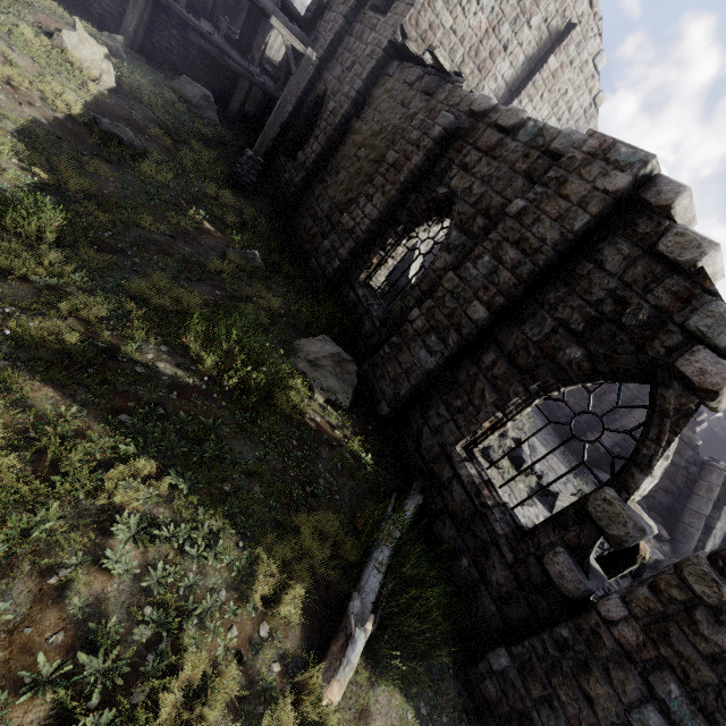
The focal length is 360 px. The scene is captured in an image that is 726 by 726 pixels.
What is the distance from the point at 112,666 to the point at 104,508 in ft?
4.16

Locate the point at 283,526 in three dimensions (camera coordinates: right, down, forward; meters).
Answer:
(-0.98, 2.00, 4.43)

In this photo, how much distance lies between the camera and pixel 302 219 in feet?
42.8

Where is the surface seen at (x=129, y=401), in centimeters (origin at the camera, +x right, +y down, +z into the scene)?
(-281, 46, 438)

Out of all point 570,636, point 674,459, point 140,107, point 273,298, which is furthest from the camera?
point 674,459

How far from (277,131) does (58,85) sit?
29.1 ft

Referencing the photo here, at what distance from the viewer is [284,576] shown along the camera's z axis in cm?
389

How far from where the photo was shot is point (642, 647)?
391 cm

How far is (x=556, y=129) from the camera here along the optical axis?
6.62m

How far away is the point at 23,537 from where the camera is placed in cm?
288

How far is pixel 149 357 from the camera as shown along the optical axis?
5105mm

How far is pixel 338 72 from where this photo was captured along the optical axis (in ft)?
45.6

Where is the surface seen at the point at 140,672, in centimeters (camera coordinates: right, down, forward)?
(-170, 236, 277)

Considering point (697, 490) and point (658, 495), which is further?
point (658, 495)

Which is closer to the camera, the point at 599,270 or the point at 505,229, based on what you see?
the point at 599,270

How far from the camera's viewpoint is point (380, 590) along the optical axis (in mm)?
4770

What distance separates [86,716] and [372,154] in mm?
12169

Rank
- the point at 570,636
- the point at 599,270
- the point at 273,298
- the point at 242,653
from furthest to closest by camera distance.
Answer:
the point at 273,298 → the point at 599,270 → the point at 570,636 → the point at 242,653

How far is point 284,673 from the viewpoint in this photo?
3.41 meters

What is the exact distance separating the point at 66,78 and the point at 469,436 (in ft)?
43.6

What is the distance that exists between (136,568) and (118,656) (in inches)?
24.7

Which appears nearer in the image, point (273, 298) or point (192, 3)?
point (273, 298)

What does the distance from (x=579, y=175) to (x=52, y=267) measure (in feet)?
27.7
